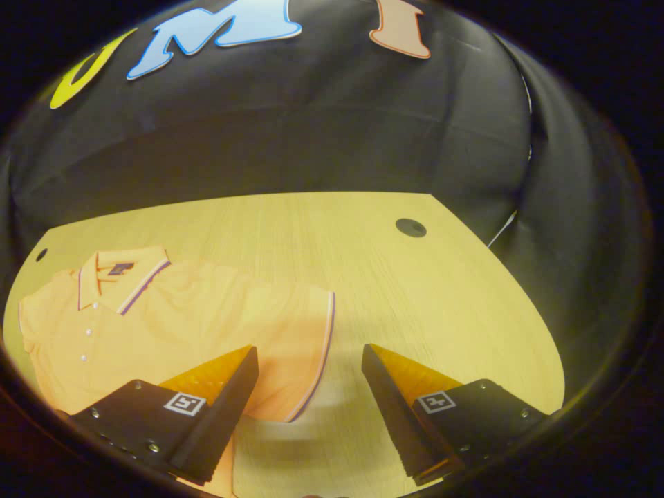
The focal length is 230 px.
Input: The light wooden table near [310, 234] is further than the striped collar near [140, 287] by how much?
Output: Depth difference is 133 mm.
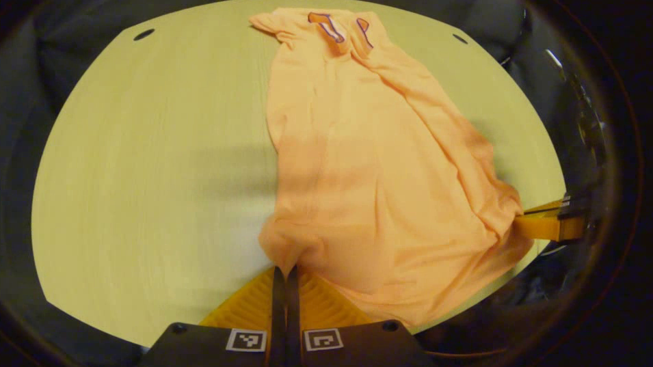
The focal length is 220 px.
Input: Pixel [141, 53] is further than the pale wooden table near [155, 153] by how much?
Output: Depth difference is 51 mm.
